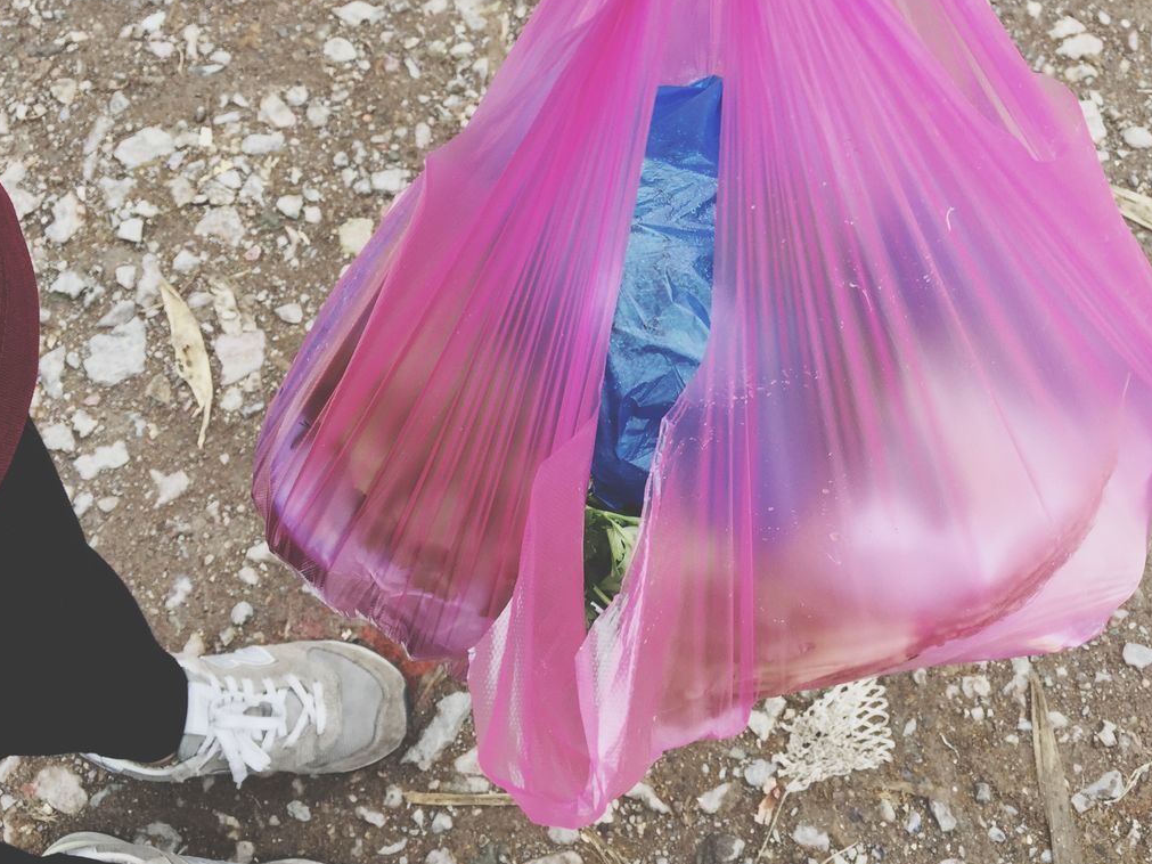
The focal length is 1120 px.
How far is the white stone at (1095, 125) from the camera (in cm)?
144.3
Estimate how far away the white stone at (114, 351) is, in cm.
131.1
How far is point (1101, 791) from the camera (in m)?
1.146
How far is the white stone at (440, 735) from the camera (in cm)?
116.4
